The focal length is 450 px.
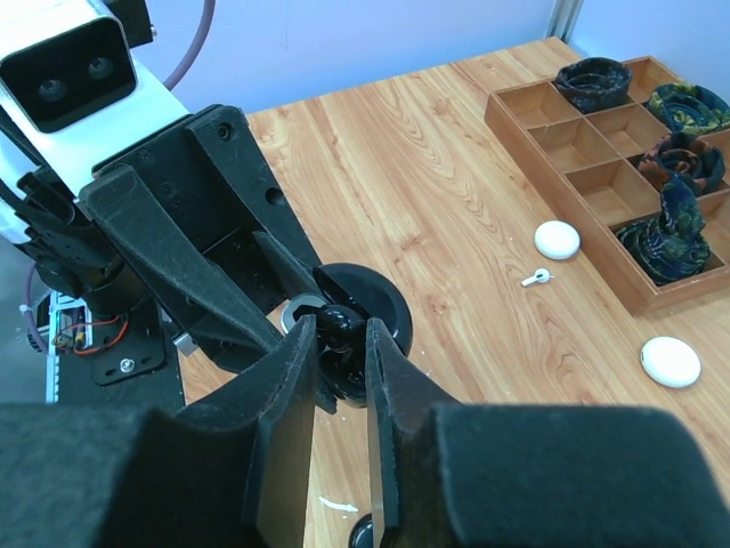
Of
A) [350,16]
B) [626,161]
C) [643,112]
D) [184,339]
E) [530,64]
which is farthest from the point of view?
[530,64]

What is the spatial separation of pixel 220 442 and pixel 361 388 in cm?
11.7

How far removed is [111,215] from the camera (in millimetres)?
161

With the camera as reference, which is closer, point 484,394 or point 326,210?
point 484,394

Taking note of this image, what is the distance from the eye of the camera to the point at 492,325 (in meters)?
0.464

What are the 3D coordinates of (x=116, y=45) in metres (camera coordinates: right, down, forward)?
(-0.087, -0.080, 0.156)

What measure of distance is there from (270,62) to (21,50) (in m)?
0.585

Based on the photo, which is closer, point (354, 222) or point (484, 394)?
point (484, 394)

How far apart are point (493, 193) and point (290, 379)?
526 mm

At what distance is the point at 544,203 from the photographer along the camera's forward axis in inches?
21.89

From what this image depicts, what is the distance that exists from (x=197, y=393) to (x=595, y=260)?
1.469ft

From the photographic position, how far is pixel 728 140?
0.555m

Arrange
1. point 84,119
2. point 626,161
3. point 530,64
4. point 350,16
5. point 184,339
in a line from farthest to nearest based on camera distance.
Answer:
1. point 530,64
2. point 350,16
3. point 626,161
4. point 184,339
5. point 84,119

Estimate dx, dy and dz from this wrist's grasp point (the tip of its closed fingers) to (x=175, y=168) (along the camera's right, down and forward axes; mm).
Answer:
(-71, -62, 34)

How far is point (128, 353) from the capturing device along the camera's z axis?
45.2 cm

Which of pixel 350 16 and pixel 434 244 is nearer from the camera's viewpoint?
pixel 434 244

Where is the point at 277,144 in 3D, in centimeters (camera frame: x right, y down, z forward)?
(-12.1, -18.2, 63.7)

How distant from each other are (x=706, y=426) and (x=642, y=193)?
25.8cm

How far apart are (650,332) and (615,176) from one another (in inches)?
8.07

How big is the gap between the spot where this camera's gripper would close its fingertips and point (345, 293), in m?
0.016

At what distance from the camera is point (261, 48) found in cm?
64.3

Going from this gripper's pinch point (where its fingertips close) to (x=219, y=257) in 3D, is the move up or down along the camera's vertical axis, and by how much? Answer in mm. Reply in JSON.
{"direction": "up", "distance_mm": 26}

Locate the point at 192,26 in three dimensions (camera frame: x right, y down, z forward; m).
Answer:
(-0.227, -0.327, 0.588)

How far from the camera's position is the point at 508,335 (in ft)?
1.502

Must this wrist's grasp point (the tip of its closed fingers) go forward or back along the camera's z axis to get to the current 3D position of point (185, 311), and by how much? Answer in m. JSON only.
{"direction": "forward", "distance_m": 0.049}

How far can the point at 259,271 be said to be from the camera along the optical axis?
0.221 metres

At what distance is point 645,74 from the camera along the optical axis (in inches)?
25.53
